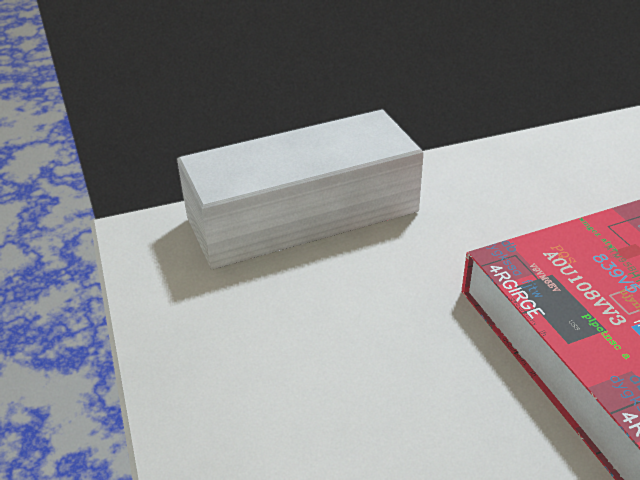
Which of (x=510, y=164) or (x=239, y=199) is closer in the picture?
(x=239, y=199)

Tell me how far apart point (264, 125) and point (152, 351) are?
1.216 feet

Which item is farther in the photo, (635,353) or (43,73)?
(43,73)

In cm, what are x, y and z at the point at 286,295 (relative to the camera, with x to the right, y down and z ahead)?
(-1.3, 2.2, 30.0)

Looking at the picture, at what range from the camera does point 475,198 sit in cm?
34.6

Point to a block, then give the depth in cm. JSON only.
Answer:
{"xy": [299, 186], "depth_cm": 30.3}

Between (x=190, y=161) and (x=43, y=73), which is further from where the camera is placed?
(x=43, y=73)

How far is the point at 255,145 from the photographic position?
32.2cm

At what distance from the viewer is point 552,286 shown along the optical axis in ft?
0.88

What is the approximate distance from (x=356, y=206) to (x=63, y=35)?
1.017 feet

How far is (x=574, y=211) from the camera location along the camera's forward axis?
337mm

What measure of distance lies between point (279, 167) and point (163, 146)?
1.044ft

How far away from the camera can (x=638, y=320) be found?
255 mm

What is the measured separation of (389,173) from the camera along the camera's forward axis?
317mm

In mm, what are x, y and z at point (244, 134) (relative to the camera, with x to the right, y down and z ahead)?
(-62, -87, 622)

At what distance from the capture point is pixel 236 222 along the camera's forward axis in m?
0.30

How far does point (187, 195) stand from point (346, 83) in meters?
0.34

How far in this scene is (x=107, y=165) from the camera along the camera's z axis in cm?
59.9
